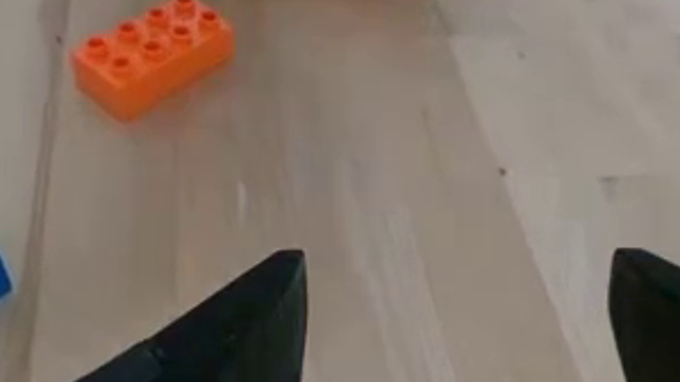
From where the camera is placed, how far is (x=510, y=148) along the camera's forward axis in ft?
1.10

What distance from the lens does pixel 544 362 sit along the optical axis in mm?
268

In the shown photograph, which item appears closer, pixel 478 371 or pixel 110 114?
pixel 478 371

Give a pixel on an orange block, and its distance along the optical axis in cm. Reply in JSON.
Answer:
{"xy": [151, 53], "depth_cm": 31.2}

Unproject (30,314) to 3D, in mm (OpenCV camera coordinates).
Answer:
(-103, 41, 256)

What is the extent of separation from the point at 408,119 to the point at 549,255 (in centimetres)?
9.0

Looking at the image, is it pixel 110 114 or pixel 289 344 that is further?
pixel 110 114

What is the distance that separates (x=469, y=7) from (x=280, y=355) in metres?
0.34

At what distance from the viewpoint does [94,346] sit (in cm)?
25.2

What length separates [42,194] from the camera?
0.945 feet

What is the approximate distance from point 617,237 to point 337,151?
12.5cm

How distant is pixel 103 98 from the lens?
1.034ft

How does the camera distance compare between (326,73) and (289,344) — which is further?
(326,73)

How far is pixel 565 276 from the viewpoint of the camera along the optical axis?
0.29m

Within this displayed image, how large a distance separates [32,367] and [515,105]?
23.5cm

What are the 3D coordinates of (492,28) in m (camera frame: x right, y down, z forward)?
(0.083, -0.088, 0.392)

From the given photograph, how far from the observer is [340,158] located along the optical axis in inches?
12.55

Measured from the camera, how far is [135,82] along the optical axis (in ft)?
1.01
